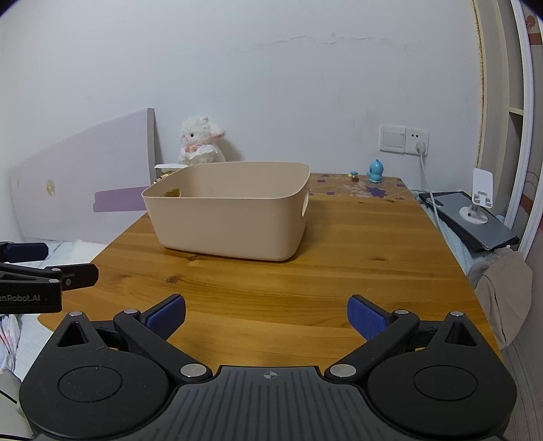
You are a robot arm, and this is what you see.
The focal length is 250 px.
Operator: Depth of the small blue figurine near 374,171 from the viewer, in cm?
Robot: Around 69.7 centimetres.
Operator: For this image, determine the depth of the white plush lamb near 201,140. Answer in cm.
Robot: Around 71.7 centimetres.
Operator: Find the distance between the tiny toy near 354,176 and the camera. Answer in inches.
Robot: Around 28.8 inches.
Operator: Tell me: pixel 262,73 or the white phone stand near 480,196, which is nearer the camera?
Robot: The white phone stand near 480,196.
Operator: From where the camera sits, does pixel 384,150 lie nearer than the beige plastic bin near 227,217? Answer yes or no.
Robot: No.
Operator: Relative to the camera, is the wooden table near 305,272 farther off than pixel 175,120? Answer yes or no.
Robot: No.
